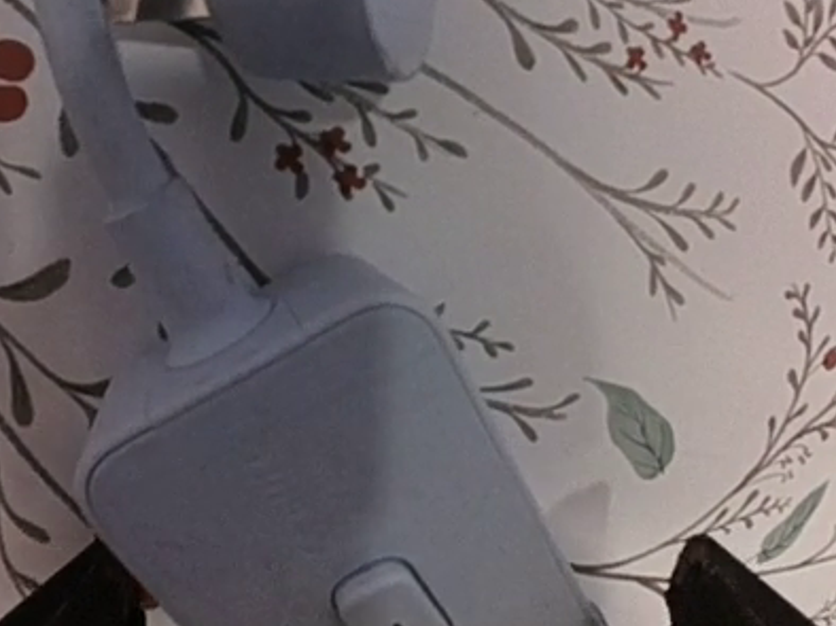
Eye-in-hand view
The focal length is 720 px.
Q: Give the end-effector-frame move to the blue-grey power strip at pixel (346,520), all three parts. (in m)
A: Travel 0.006 m to the left, 0.026 m up and 0.010 m back.
